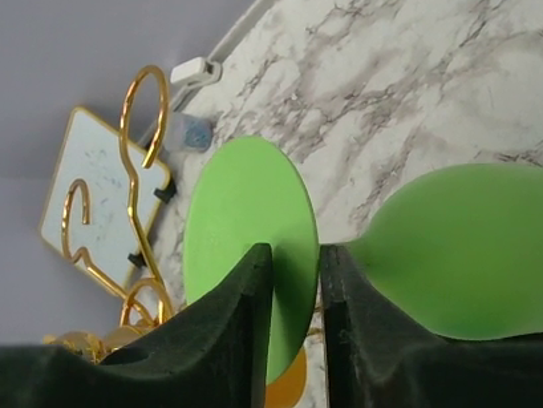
Say the depth of the point at (173, 201). Give it in cm.
=> 89.9
ok so the point at (487, 69) and the point at (533, 254), which one is further away from the camera in this shot
=> point at (487, 69)
From this vantage point, how far off is the point at (355, 72), in cm?
=> 55.8
Of the point at (449, 35) and the point at (274, 275), which is a longer way from the camera?
=> point at (449, 35)
